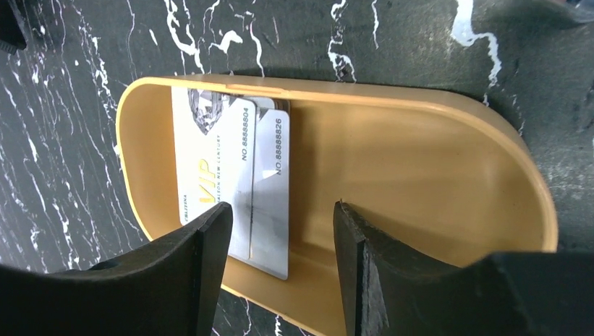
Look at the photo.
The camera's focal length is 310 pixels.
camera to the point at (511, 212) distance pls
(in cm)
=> Around 11.1 centimetres.
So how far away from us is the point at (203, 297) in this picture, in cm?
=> Around 10.1 centimetres.
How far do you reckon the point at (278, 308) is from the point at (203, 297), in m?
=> Around 0.049 metres.
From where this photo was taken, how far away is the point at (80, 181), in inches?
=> Around 12.2 inches.
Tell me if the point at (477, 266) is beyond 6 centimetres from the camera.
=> No.
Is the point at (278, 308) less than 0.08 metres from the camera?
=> No.
